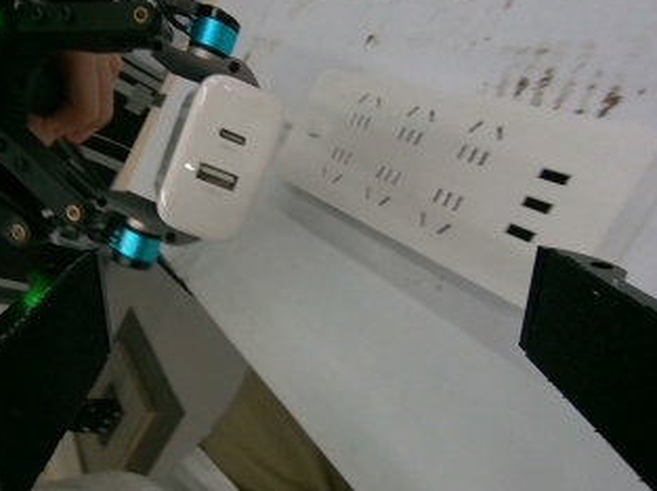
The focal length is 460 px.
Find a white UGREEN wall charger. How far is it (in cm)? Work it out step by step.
Location: (227, 131)
Edge pixels: (182, 231), (249, 84)
Span in the image = sqrt((249 - 182)^2 + (231 - 84)^2) = 162 px
Actual span: about 4.7 cm
Distance = focal length * actual span / span in the image = 460 * 4.7 / 162 = 13.3 cm
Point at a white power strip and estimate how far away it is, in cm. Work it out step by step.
Location: (481, 177)
Edge pixels: (429, 256), (507, 101)
Span in the image = sqrt((507 - 429)^2 + (256 - 101)^2) = 174 px
Actual span: about 8.6 cm
Distance = focal length * actual span / span in the image = 460 * 8.6 / 174 = 22.7 cm
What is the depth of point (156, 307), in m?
1.920
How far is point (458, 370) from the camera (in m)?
0.231
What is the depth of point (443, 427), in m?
0.227
